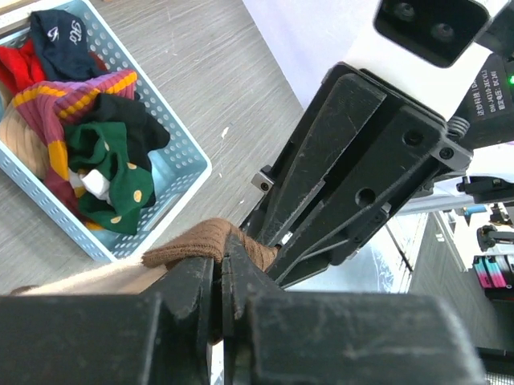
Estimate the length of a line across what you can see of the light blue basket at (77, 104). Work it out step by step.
Actual size ≈ 21.6 cm
Edges: (8, 175), (129, 53)
Size in the image = √((129 − 8)² + (175 − 53)²) = 172 px
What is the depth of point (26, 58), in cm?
39.5
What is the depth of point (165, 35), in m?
0.621
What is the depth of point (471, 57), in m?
0.147
